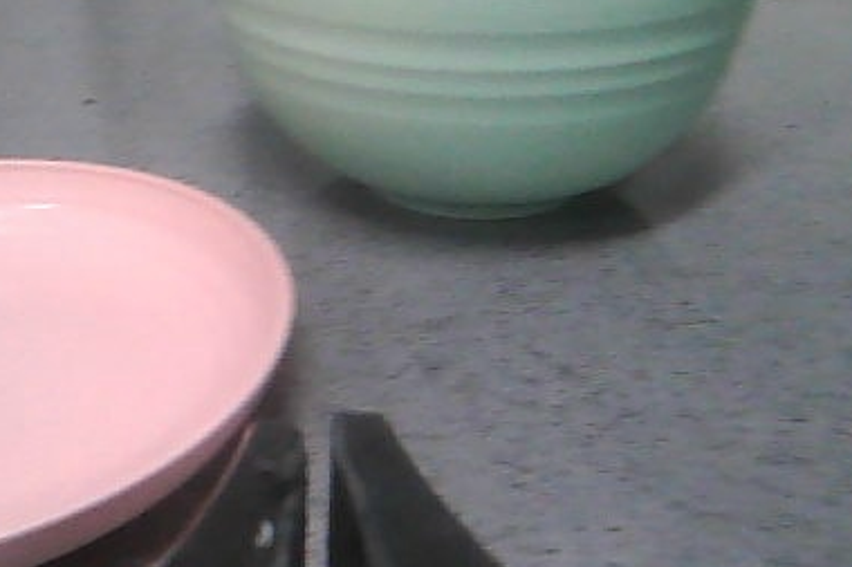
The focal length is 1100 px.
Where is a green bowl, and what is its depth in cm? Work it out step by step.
Location: (503, 88)
Endpoints: (236, 47), (734, 47)
Apparent span = 734 - 236 = 498 px
Real span ~ 15.8 cm
Depth = focal length * real span / apparent span = 1100 * 15.8 / 498 = 34.9 cm
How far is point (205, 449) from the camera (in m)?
0.246
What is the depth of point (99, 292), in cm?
34.3
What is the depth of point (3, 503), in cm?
25.7
